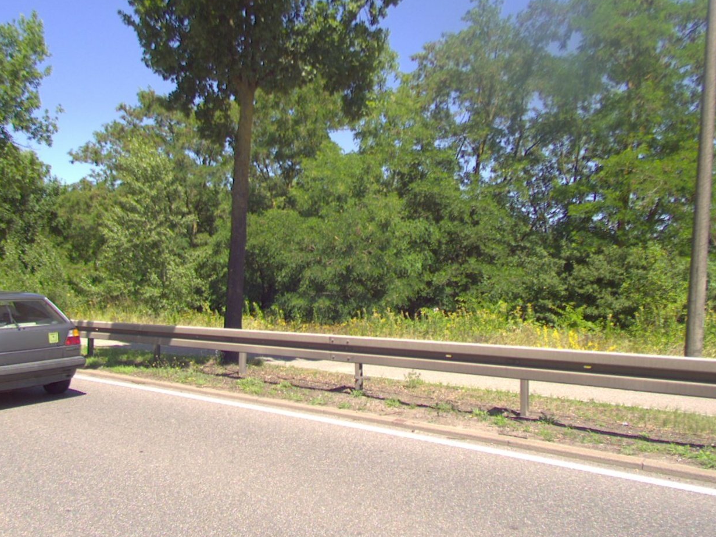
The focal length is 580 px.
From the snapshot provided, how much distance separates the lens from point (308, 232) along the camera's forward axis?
18624 millimetres

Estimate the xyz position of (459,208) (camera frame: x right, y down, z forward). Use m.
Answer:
(3.23, -1.87, 19.39)

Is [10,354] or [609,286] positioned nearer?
[10,354]

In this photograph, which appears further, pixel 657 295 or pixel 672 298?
pixel 657 295

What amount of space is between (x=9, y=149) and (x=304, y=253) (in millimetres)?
8924

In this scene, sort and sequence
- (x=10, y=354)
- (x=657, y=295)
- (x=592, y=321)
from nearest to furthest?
(x=10, y=354), (x=657, y=295), (x=592, y=321)

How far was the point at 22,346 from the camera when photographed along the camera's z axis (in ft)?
17.4

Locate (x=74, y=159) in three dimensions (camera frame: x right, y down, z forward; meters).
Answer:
(-13.61, -5.11, 26.49)

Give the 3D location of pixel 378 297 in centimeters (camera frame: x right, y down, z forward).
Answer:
(64, 94, 1984)

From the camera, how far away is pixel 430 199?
20165 millimetres

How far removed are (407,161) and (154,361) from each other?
41.6ft

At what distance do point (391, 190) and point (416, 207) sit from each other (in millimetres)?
1767

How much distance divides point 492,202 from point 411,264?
3.46 metres

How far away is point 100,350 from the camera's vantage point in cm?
601

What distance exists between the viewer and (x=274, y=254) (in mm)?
21887

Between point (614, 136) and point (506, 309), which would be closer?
point (506, 309)

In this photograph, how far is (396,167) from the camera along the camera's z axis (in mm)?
19886

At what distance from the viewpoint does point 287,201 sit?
24559 millimetres

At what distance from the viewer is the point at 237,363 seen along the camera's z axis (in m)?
9.15

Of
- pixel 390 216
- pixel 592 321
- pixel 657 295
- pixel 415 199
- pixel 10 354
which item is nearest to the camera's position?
pixel 10 354

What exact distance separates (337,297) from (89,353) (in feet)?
41.3

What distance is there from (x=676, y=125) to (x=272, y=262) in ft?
42.1

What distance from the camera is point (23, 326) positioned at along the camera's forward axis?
229 inches
